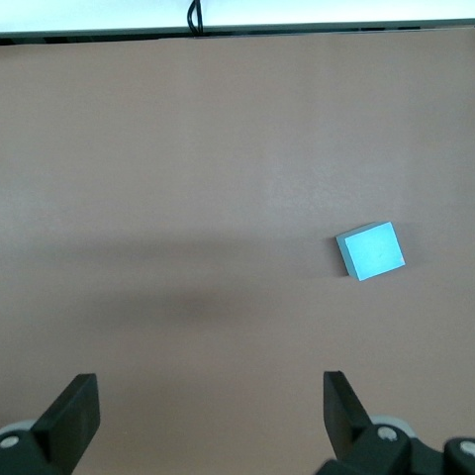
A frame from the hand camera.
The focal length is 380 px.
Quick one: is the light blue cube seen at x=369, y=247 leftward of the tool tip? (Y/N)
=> N
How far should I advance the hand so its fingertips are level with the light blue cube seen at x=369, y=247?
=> around 32.3 cm
